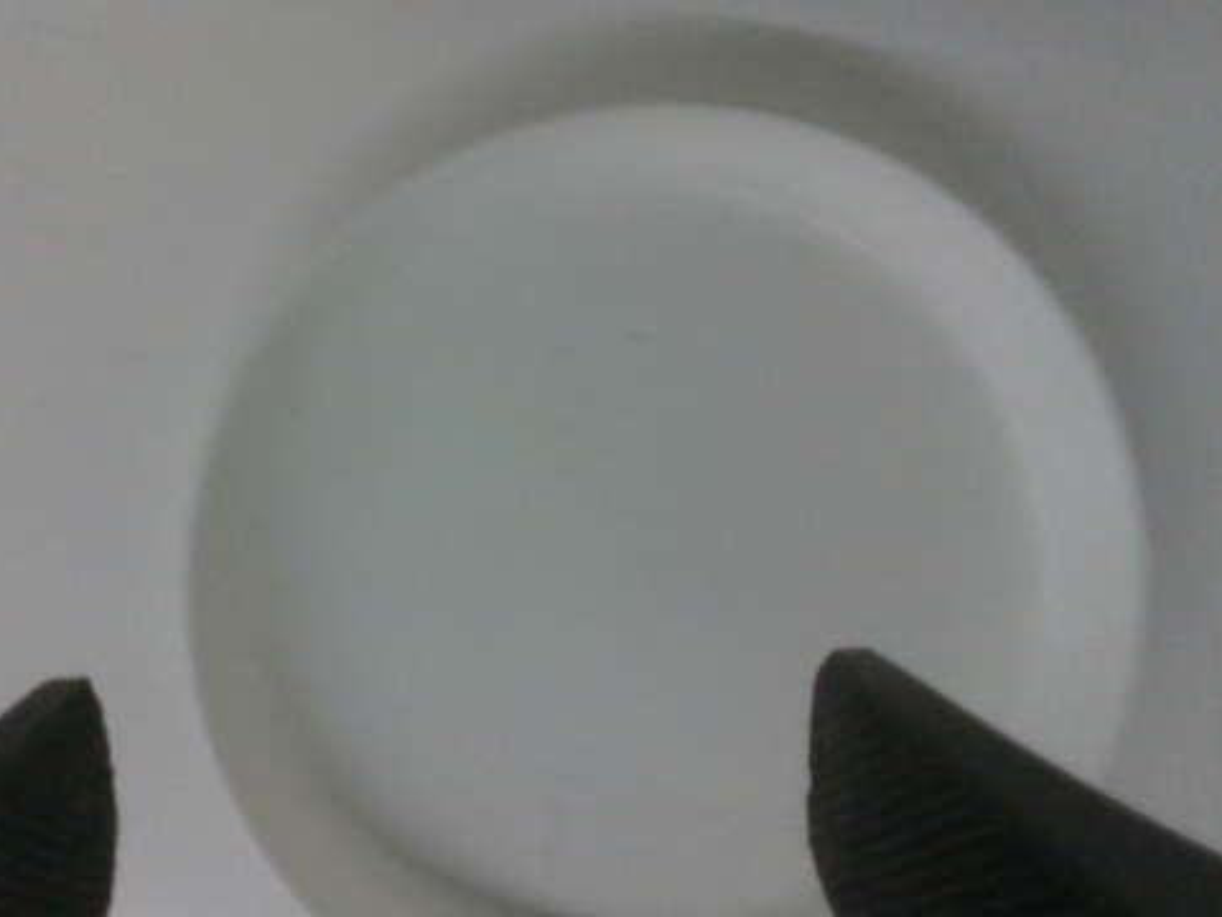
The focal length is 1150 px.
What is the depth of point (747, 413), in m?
0.231
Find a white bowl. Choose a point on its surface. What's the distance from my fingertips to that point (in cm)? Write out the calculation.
Where the fingertips would meet: pixel (481, 741), depth ~ 11.9 cm
White bowl: pixel (663, 510), depth ~ 23.3 cm
Ahead = object depth - fingertip depth = 23.3 - 11.9 = 11.4 cm
Right of the fingertips ~ 4.0 cm
Down from the fingertips ~ -1.9 cm
Straight-line distance = sqrt(ahead**2 + right**2 + down**2) = sqrt(11.4**2 + 4.0**2 + (-1.9)**2) = 12.2 cm
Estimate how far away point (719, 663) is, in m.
0.237
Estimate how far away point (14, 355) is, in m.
0.229
